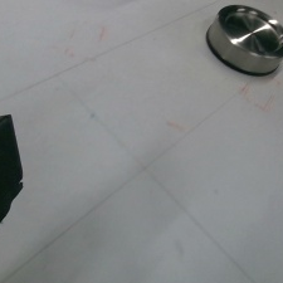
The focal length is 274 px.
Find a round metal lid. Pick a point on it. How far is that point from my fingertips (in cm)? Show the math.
Where the fingertips would meet: pixel (151, 139), depth ≈ 10.8 cm
Round metal lid: pixel (249, 39), depth ≈ 23.7 cm
Ahead = object depth − fingertip depth = 23.7 − 10.8 = 12.9 cm
Right of the fingertips ≈ 9.1 cm
Down from the fingertips ≈ -9.3 cm
Total distance = √(ahead² + right² + down²) = √(12.9² + 9.1² + (-9.3)²) = 18.3 cm
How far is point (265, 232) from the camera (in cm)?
16.7
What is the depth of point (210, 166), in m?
0.18
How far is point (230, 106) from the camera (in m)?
0.21
